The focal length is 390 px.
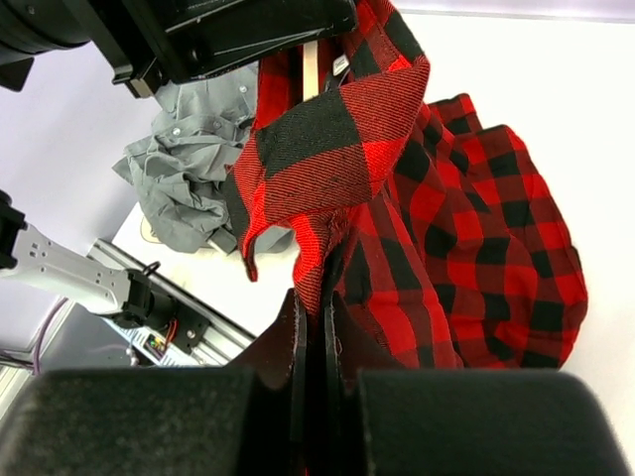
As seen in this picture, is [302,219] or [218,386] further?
[302,219]

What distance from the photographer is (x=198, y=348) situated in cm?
68.1

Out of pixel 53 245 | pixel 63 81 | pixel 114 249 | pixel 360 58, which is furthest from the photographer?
pixel 114 249

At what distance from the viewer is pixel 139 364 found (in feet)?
2.357

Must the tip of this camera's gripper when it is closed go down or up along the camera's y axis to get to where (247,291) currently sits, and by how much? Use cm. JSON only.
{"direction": "down", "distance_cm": 6.7}

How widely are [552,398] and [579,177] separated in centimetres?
63.2

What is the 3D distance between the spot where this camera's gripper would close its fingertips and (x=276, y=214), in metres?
0.035

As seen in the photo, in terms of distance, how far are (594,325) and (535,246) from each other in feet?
0.387

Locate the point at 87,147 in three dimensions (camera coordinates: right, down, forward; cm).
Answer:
(-49.2, -20.0, 81.1)

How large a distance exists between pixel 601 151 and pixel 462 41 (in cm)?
32.6

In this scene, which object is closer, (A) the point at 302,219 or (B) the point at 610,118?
(A) the point at 302,219

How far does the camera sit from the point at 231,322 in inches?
26.85

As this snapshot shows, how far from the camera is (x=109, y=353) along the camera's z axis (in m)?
0.758

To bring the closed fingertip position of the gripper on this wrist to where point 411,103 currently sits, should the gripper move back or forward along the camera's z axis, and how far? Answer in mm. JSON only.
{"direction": "back", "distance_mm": 21}

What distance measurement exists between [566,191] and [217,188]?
0.503 m

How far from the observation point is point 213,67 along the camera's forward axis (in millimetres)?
174

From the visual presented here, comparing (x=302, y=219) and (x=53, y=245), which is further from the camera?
(x=53, y=245)

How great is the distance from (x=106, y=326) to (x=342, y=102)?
2.700 feet

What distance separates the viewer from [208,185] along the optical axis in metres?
0.567

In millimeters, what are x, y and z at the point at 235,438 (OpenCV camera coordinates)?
(-7, 16, 31)

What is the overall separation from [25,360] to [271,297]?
589 millimetres

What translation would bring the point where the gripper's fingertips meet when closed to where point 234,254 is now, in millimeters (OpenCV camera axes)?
(-161, 3, 582)

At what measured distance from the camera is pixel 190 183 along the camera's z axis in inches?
22.06

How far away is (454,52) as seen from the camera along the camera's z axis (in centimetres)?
71.3

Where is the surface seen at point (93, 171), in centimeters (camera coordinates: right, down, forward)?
(-49.5, -15.5, 83.8)

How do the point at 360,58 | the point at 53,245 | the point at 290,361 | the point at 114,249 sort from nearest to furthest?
the point at 290,361 < the point at 360,58 < the point at 53,245 < the point at 114,249

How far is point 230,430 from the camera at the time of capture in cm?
3.1
